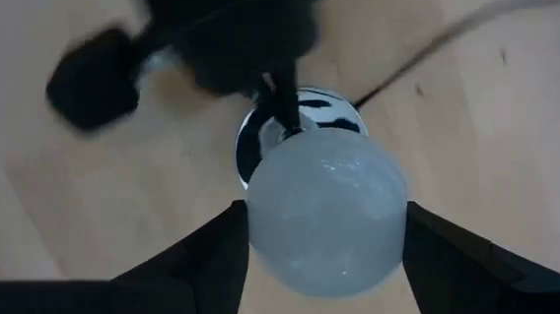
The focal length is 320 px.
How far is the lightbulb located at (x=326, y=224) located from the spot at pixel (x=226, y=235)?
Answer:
Estimated: 0.033 metres.
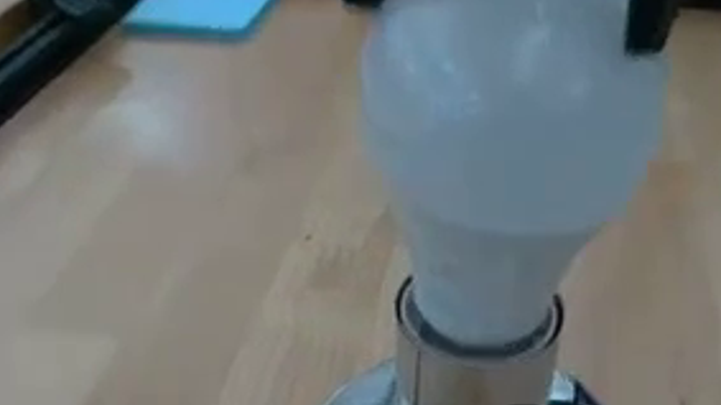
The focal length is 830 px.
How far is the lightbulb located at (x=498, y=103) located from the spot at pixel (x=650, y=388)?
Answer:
Estimated: 0.166 metres.
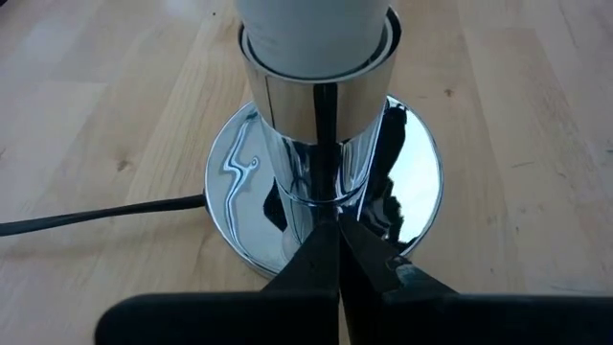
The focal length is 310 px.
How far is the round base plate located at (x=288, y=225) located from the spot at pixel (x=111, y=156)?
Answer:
Estimated: 0.105 metres.
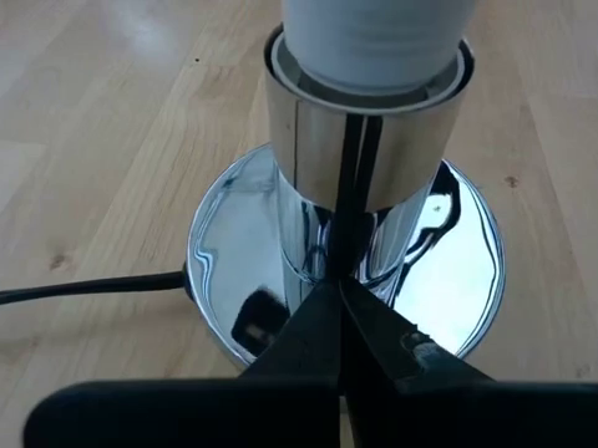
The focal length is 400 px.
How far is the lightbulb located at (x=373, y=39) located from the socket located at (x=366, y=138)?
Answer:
Estimated: 0.017 metres.
